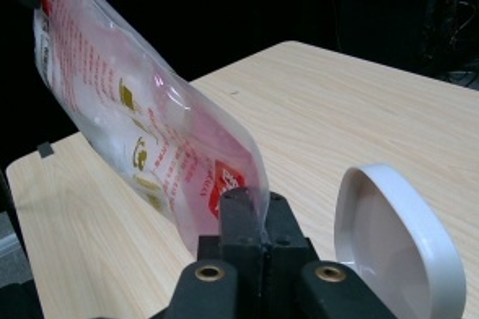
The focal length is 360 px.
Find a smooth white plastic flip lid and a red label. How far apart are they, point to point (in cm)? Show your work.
Smooth white plastic flip lid: at (393, 243), depth ≈ 14.6 cm
Red label: at (228, 176), depth ≈ 12.4 cm
Offset in the image plane ≈ 7.4 cm
Depth offset = 14.6 - 12.4 = 2.2 cm
Straight-line distance = √(offset in the image plane² + depth offset²) = √(7.4² + 2.2²) = 7.7 cm
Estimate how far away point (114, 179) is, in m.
0.479
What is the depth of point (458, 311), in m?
0.115
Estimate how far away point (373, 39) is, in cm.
146.9
